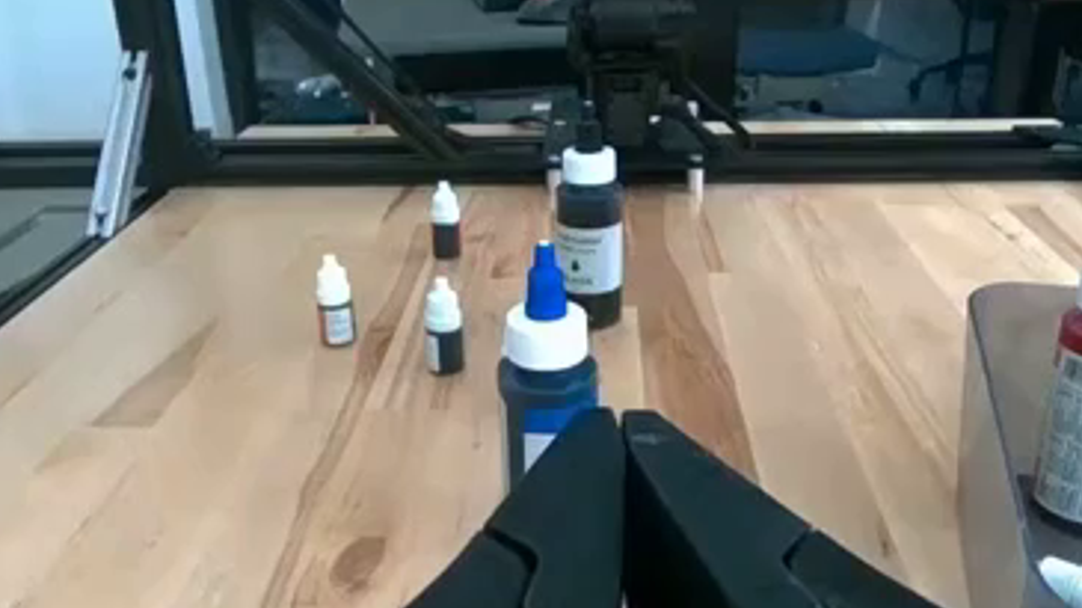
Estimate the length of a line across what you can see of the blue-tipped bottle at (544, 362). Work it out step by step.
Physical size ≈ 3.3 cm
Opposite edges: (498, 366), (595, 359)
Size in the image = √((595 − 498)² + (366 − 359)²) = 97 px
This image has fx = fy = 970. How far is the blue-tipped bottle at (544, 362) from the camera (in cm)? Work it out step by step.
Depth = focal length × physical size ÷ size in the image = 970 × 3.3 ÷ 97 = 33.0 cm
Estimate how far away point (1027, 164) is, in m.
0.744
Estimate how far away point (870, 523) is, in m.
0.368
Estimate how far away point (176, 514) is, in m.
0.383
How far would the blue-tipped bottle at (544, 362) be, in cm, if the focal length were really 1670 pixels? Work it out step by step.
Depth = focal length × physical size ÷ size in the image = 1670 × 3.3 ÷ 97 = 56.8 cm
